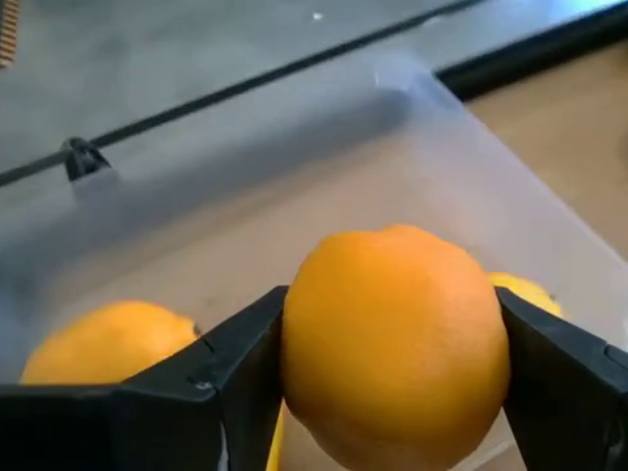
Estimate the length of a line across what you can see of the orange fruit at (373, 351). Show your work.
True size ≈ 4.7 cm
Edge pixels: (284, 306), (498, 414)
Size in the image = √((498 − 284)² + (414 − 306)²) = 240 px
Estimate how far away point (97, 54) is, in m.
1.969
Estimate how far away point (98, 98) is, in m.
1.787
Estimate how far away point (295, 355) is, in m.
0.083
